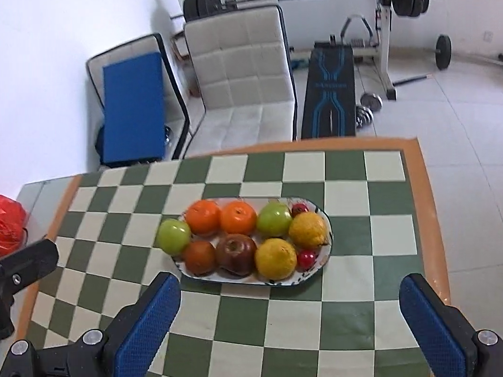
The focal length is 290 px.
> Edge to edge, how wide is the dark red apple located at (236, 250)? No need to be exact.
6 centimetres
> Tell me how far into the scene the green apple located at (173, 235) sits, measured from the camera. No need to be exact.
44 centimetres
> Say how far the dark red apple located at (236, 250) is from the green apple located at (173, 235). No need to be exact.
11 centimetres
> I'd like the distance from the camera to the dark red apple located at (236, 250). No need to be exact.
42 centimetres
